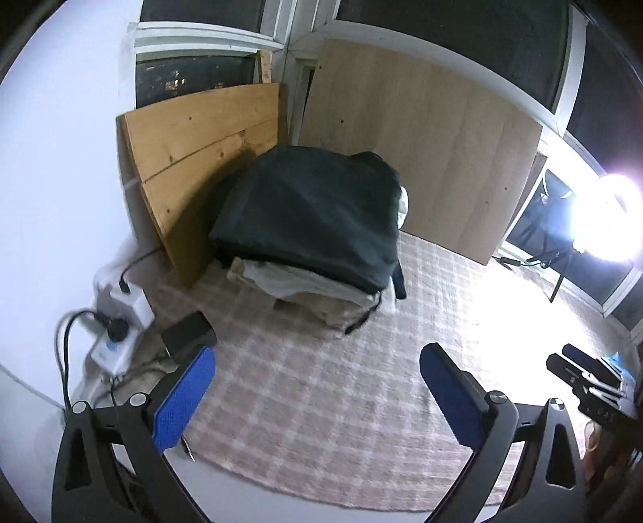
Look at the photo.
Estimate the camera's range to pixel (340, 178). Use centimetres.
34.3 cm
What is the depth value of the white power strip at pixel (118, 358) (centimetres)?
23.7 cm
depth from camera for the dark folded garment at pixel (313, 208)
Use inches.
11.9 in
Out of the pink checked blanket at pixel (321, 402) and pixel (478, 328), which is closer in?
the pink checked blanket at pixel (321, 402)
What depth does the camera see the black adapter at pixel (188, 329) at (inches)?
10.9 in
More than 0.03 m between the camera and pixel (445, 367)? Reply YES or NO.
YES
